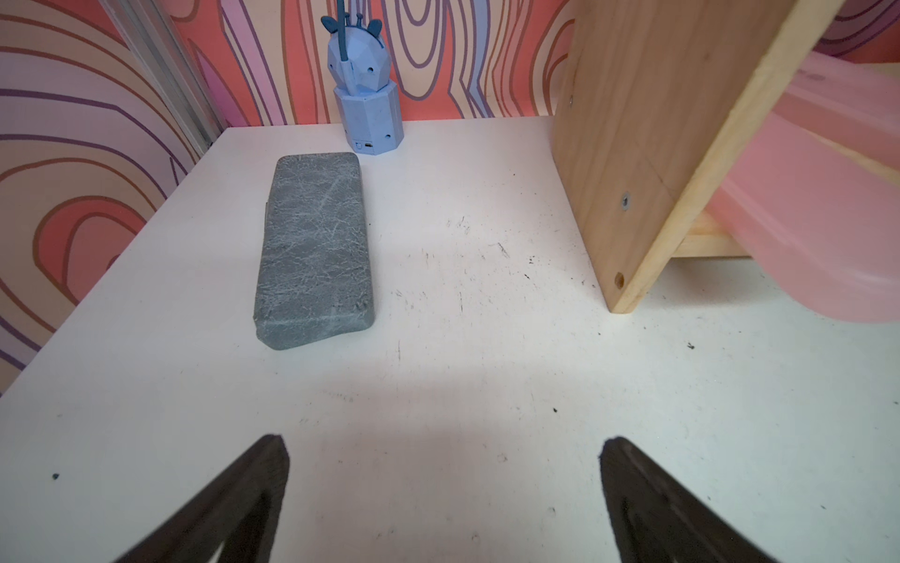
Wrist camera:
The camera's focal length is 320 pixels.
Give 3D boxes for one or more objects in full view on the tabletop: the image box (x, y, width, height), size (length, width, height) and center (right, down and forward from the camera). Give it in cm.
1. gray rectangular block: [254, 152, 121, 198]; [15.4, 6.4, 3.7]; [-9.3, -2.9, 23.0] cm

